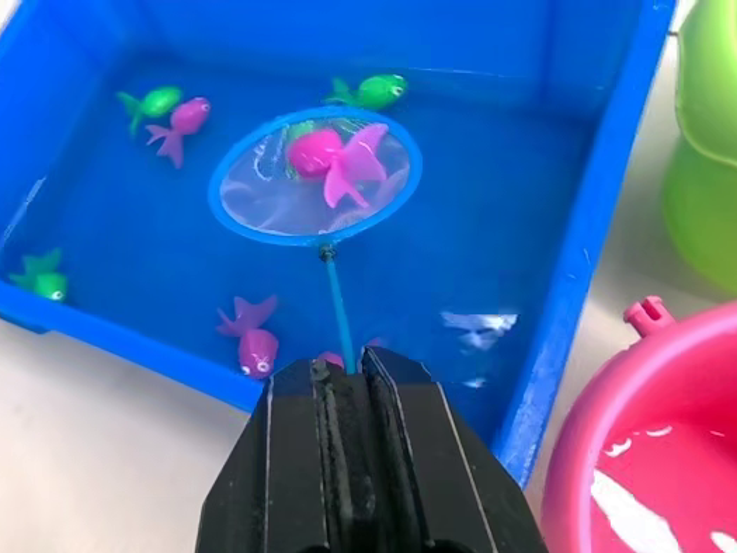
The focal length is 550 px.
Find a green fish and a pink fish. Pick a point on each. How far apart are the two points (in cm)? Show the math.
Green fish: at (379, 91), depth ~ 25.0 cm
Pink fish: at (316, 155), depth ~ 19.4 cm
Offset across the image ~ 5.5 cm
Depth offset = 25.0 - 19.4 = 5.6 cm
Total distance = sqrt(offset across the image**2 + depth offset**2) = sqrt(5.5**2 + 5.6**2) = 7.8 cm
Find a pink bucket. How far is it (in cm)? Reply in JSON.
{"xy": [657, 497], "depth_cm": 18.3}
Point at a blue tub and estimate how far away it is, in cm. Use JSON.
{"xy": [520, 108], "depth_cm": 23.7}
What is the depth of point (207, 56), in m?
0.30
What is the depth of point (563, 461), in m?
0.13
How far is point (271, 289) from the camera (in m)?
0.24
